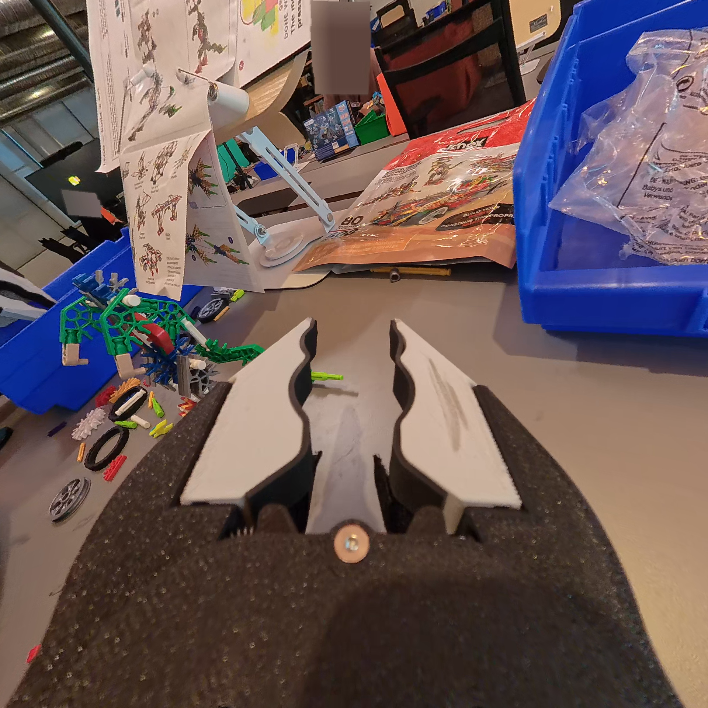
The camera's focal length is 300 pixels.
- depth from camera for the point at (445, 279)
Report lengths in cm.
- In this image, the depth of the point at (445, 279) is roughly 25.7 centimetres.
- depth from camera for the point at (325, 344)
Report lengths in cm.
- In this image, the depth of the point at (325, 344) is roughly 26.8 centimetres.
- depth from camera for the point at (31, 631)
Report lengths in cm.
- In this image, the depth of the point at (31, 631) is roughly 20.1 centimetres.
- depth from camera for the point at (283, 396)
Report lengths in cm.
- In this image, the depth of the point at (283, 396) is roughly 8.8 centimetres.
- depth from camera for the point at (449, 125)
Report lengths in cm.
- In this image, the depth of the point at (449, 125) is roughly 114.7 centimetres.
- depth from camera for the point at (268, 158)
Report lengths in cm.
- In this image, the depth of the point at (268, 158) is roughly 30.6 centimetres.
